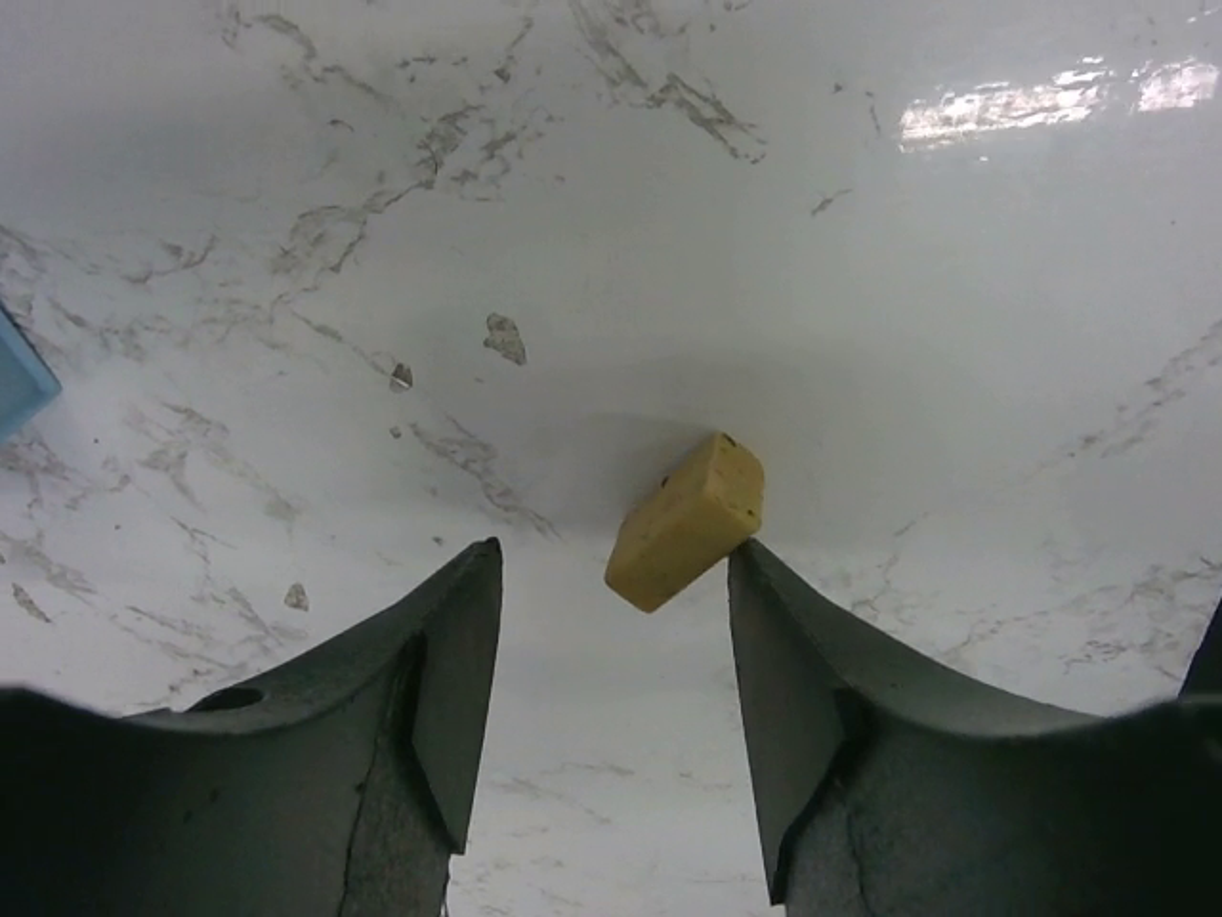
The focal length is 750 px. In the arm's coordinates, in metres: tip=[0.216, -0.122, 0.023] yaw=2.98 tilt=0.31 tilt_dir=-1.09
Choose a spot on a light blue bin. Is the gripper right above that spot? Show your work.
Light blue bin: pixel (27, 383)
Spot straight below the gripper: (613, 554)
Error right in the picture ≈ -0.131 m
Error up in the picture ≈ 0.022 m
Picture right, in the arm's axes = (cos(yaw), sin(yaw)) = (cos(2.98), sin(2.98)) = (-0.987, 0.161)
Picture up, in the arm's axes = (-sin(yaw), cos(yaw)) = (-0.161, -0.987)
Move = error right · picture right + error up · picture up = -0.131 · (-0.987, 0.161) + 0.022 · (-0.161, -0.987) = (0.126, -0.043) m
Target = tip + move = (0.216, -0.122) + (0.126, -0.043) = (0.342, -0.165) m
Length of the move = √(0.126² + (-0.043)²) = 0.133 m
Lined up (within 0.02 m)? 0.133 ≥ 0.02, so no
